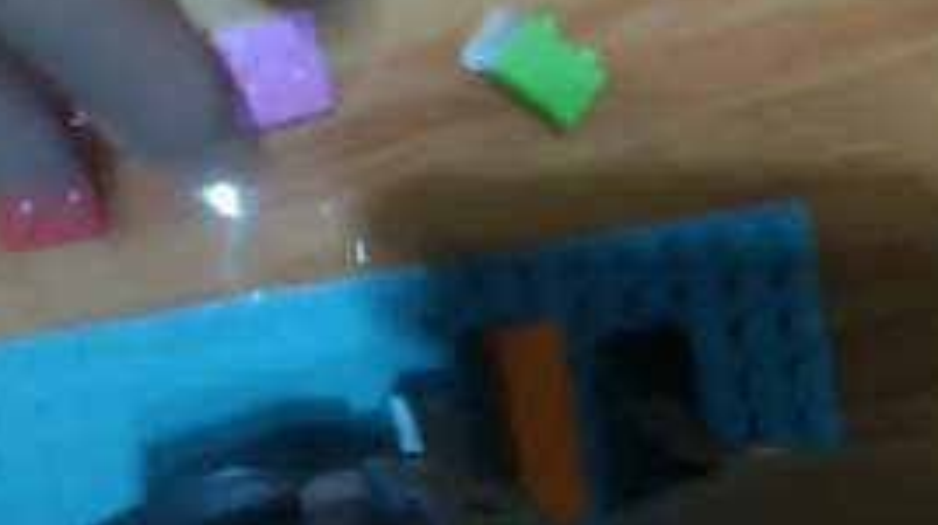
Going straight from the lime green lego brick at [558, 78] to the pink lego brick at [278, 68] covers 0.044 metres.
